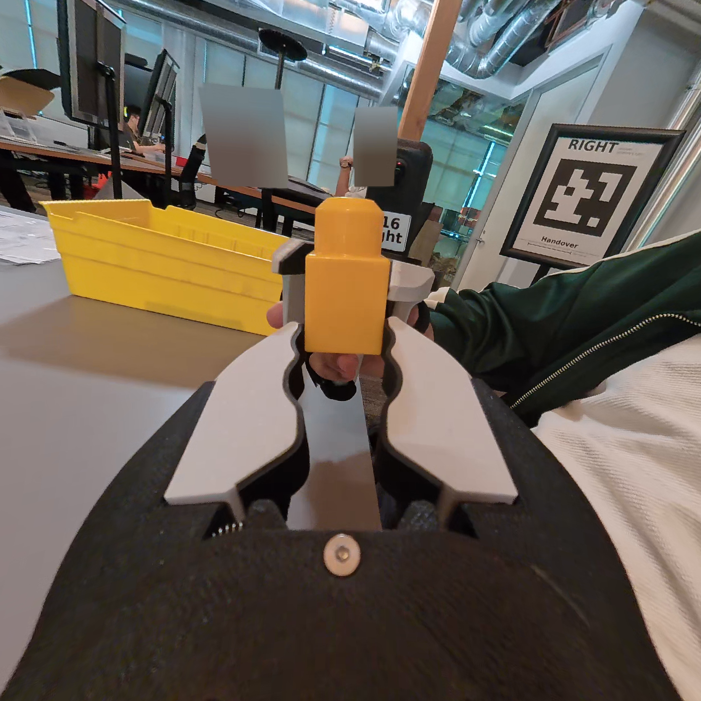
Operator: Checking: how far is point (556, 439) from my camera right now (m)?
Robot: About 0.244 m
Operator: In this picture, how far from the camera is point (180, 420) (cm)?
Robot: About 7.9 cm
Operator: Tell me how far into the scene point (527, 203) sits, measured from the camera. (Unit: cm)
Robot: About 79.1 cm
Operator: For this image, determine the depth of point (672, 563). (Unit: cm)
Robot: About 16.1 cm
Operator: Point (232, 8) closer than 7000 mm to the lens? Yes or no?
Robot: Yes
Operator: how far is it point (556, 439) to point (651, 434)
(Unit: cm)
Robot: About 5.8 cm
